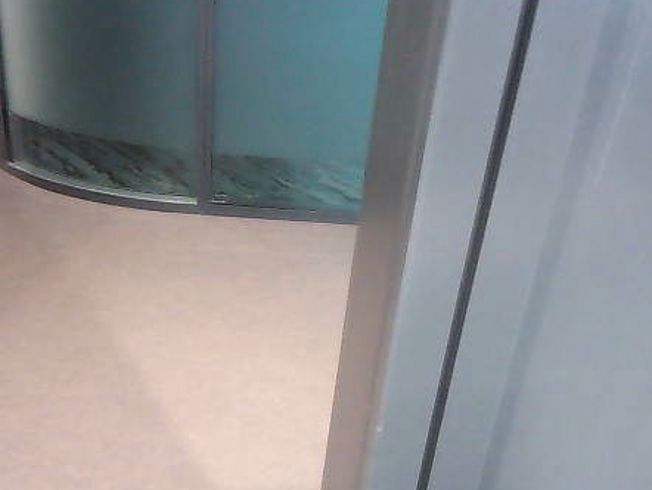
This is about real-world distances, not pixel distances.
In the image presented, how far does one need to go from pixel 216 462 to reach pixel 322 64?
168.8 cm

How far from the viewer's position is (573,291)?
0.257 m

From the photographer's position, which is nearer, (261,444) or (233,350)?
(261,444)

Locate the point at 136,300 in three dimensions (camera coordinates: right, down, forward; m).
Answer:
(-0.546, 0.160, 1.939)

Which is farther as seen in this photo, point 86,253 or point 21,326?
point 86,253

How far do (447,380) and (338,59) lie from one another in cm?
245.8

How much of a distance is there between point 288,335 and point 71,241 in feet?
2.847

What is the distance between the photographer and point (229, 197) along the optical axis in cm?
272.8

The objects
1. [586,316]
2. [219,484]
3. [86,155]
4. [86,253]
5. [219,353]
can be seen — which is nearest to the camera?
[586,316]

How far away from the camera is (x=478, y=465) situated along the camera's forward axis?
0.280 m

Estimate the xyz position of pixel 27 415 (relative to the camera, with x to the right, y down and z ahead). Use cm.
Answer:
(-64.1, 36.7, 144.0)

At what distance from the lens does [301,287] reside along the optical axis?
2.136 meters

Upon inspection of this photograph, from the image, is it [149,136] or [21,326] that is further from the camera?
[149,136]

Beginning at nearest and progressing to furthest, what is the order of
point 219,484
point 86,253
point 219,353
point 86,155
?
point 219,484, point 219,353, point 86,253, point 86,155

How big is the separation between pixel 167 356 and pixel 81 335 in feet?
0.778

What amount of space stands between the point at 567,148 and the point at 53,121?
8.789 ft

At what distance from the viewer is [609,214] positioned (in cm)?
24.5

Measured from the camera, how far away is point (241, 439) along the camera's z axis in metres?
1.439

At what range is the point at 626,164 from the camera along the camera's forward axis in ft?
0.781

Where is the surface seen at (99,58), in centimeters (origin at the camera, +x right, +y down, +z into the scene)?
(-81.5, -67.0, 250.0)

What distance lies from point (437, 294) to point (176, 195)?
253.5 cm

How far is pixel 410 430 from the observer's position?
267 mm

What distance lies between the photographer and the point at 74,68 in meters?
2.521
